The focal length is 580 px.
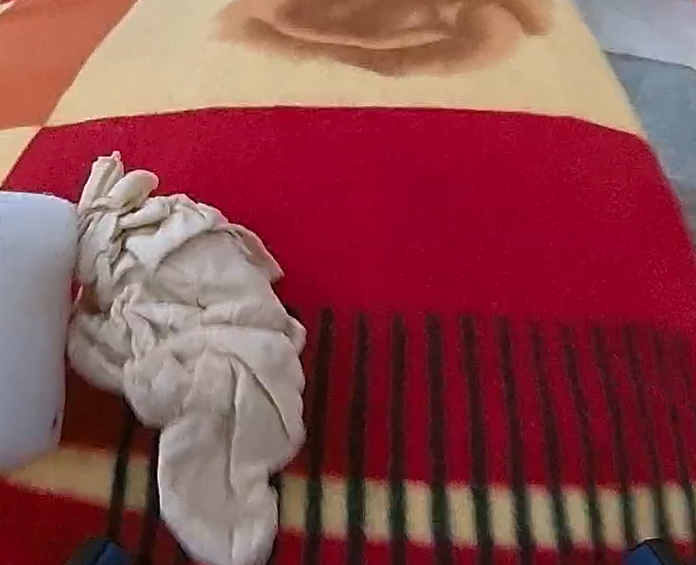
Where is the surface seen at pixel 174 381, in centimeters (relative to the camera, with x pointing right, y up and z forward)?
(-3.1, -1.7, 10.0)

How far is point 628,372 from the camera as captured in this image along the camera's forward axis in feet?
0.425

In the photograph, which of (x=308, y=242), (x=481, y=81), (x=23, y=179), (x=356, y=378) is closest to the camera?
(x=356, y=378)

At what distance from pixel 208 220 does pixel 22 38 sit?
24.5 centimetres

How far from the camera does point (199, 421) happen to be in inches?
4.00

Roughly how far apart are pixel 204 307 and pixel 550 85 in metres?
0.162

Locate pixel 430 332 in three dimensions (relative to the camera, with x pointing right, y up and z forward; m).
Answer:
(0.020, -0.012, 0.138)

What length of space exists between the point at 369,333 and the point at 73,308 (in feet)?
0.223

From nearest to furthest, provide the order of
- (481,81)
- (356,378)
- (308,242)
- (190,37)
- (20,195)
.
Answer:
(20,195), (356,378), (308,242), (481,81), (190,37)

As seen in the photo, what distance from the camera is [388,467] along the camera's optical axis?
4.62 inches

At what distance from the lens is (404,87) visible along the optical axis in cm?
20.3

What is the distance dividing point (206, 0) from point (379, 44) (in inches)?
4.03

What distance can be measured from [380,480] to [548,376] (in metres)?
0.047

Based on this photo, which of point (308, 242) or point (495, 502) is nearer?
point (495, 502)

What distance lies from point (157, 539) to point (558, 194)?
14.3 centimetres

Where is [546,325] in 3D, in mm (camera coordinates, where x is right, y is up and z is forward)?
(49, -10, 138)

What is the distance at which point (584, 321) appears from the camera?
0.456 ft

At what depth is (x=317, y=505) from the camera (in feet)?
0.371

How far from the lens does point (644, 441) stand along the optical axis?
11.8 centimetres

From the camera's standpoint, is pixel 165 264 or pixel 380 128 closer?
pixel 165 264

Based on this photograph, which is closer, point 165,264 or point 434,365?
point 165,264

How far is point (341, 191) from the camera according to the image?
0.169 metres

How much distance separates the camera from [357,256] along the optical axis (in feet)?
0.503
